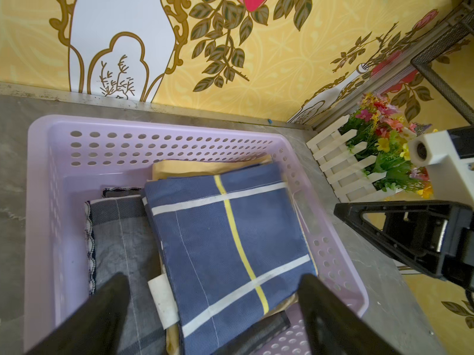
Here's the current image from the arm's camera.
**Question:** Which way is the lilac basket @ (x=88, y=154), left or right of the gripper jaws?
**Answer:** left

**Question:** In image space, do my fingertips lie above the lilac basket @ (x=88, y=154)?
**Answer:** no

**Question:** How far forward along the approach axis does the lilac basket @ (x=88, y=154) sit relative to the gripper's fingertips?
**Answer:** roughly 12.8 centimetres

